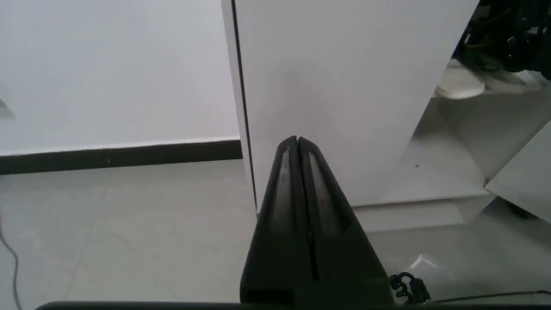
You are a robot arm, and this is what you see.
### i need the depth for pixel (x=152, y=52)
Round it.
60 cm.

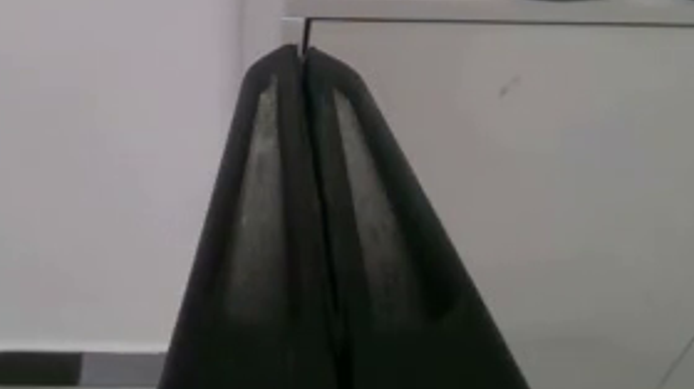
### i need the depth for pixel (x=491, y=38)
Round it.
35 cm.

